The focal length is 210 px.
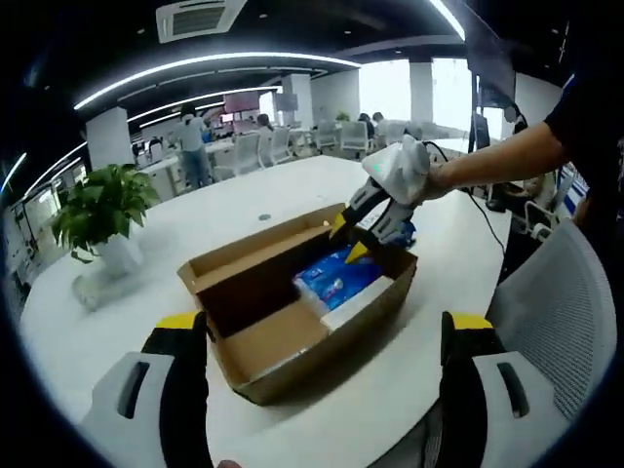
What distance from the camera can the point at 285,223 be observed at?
1.581 feet

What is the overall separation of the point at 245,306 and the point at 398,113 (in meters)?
5.648

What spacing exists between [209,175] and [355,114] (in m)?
4.789

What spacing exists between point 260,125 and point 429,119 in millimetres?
3963

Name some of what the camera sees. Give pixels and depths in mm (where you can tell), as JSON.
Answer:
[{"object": "long white carton", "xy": [353, 304], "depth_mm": 249}, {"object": "grey mesh chair", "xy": [565, 312]}, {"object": "potted plant", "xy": [102, 207]}, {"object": "blue soft pack", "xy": [336, 276], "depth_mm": 312}, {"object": "open brown shoe box", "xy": [292, 336], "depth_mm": 273}]

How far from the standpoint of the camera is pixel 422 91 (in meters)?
3.865

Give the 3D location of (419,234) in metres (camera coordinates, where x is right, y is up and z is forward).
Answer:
(0.250, -0.019, 0.482)

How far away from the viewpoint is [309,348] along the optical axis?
17.6 cm

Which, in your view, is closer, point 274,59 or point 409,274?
point 409,274

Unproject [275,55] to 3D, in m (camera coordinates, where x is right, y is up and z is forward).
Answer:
(-1.074, 4.057, 3.532)

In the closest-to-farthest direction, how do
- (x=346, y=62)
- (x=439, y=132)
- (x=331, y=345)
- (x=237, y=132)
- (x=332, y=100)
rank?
(x=331, y=345) → (x=237, y=132) → (x=439, y=132) → (x=346, y=62) → (x=332, y=100)

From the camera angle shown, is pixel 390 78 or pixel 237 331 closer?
pixel 237 331

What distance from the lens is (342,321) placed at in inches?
8.95

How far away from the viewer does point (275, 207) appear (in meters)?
0.665

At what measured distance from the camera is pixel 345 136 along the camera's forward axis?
3240 millimetres

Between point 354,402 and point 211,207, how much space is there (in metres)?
0.763

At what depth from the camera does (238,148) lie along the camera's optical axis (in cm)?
204.6

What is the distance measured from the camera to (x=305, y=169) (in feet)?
3.476
